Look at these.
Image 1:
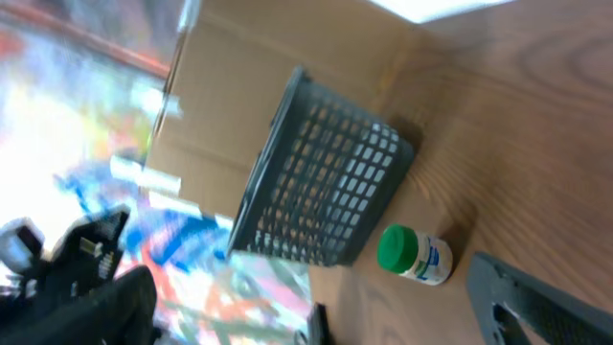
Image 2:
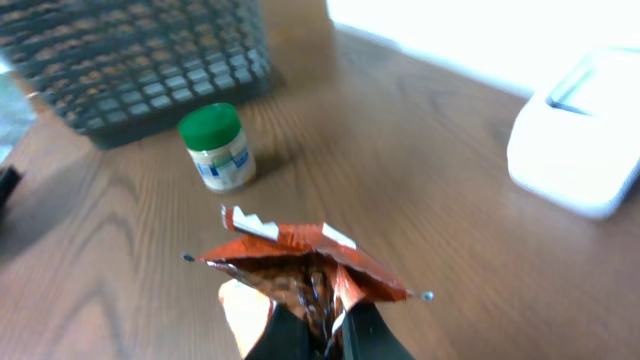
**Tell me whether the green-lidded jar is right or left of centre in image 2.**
left

